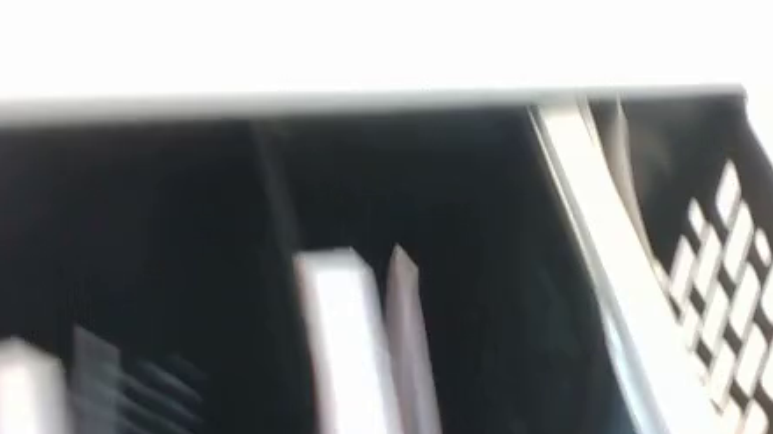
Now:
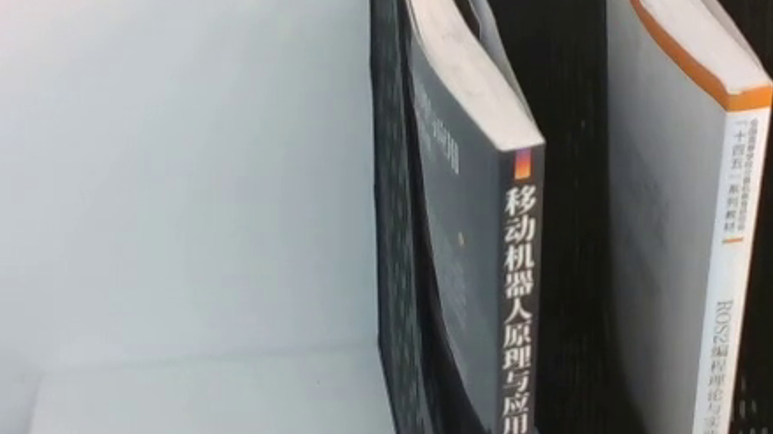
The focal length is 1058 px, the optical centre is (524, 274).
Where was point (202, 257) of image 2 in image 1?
out of view
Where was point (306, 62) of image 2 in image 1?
out of view
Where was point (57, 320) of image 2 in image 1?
out of view
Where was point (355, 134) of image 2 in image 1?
out of view
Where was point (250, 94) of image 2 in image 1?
out of view
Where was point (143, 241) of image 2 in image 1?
out of view
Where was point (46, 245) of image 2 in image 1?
out of view
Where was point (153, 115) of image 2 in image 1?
out of view
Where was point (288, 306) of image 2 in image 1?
out of view
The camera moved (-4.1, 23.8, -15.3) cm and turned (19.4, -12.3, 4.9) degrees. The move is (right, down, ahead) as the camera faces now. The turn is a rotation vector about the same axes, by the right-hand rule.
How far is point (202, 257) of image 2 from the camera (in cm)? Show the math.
Match in image 1: out of view, so can't triangulate
Depth ≈ 56.1 cm
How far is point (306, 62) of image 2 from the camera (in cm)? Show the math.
Match in image 1: out of view, so can't triangulate
Depth ≈ 51.8 cm
